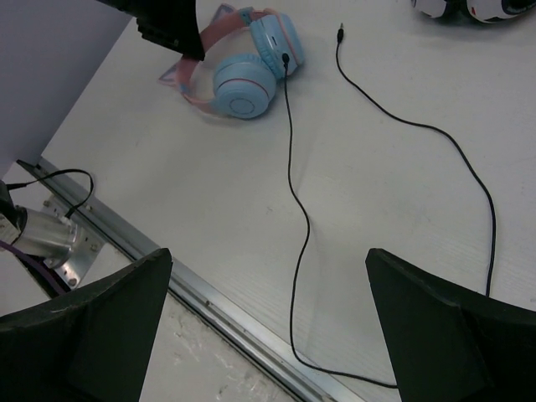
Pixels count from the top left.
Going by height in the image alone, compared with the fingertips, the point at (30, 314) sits lower.
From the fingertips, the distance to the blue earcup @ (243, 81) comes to 311 millimeters.
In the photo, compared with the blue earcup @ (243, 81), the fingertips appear lower.
